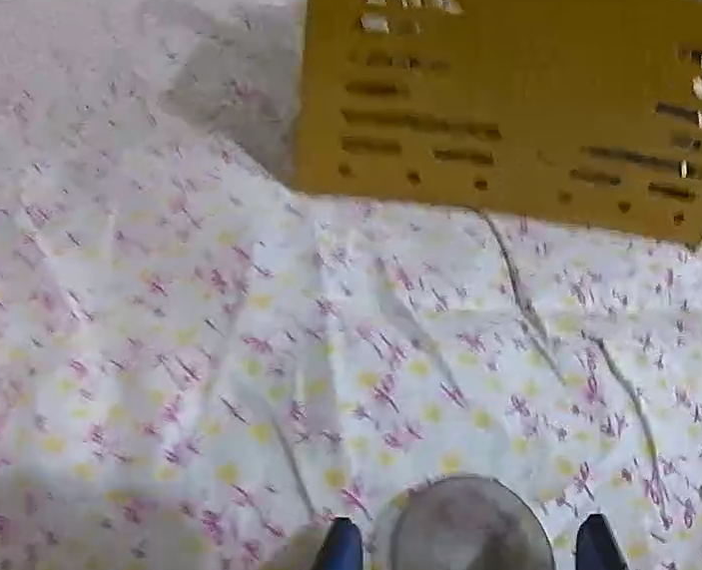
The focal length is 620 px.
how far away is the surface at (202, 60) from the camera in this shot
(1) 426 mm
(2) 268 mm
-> 2
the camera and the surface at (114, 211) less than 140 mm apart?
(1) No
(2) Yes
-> 1
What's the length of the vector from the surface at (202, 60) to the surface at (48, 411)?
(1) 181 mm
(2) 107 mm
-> 1
